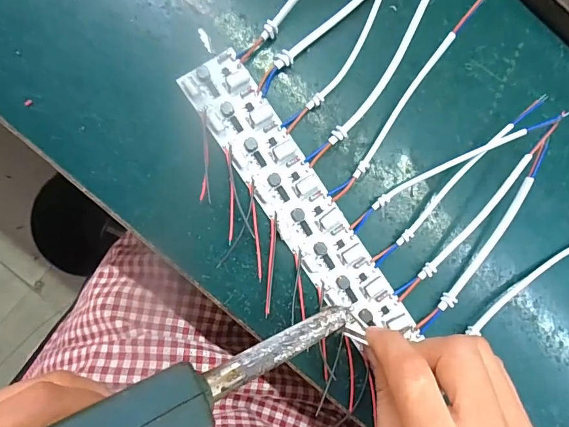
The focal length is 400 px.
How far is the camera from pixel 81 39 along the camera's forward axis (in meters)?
0.23

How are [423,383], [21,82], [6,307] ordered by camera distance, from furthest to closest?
[6,307] → [21,82] → [423,383]

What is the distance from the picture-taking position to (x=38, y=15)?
22.8 centimetres

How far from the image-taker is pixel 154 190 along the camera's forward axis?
0.23 meters

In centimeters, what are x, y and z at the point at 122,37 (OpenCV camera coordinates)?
(-9.1, -9.9, 23.0)

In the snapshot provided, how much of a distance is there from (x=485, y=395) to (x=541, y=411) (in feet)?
0.37

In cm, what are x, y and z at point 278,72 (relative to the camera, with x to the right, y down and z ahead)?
(-0.3, -8.3, 23.6)

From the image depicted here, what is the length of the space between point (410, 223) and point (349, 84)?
9.3cm

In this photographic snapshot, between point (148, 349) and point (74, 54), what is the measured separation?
211 millimetres

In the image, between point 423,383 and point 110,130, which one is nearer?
point 423,383

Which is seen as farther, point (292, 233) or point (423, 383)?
point (292, 233)

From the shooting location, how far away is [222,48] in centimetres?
23.5

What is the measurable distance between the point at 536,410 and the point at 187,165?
26.4cm

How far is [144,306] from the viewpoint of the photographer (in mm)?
338

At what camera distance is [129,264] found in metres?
0.35

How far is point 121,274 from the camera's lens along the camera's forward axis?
0.35m

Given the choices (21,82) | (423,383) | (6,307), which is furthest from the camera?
(6,307)

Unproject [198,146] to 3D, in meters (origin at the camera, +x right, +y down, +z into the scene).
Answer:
(-0.049, -0.038, 0.231)

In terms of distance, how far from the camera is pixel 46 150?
0.755 feet

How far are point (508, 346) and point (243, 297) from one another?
0.553ft

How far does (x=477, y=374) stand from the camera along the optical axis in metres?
0.18

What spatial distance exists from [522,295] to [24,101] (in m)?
0.31

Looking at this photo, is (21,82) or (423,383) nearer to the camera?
(423,383)
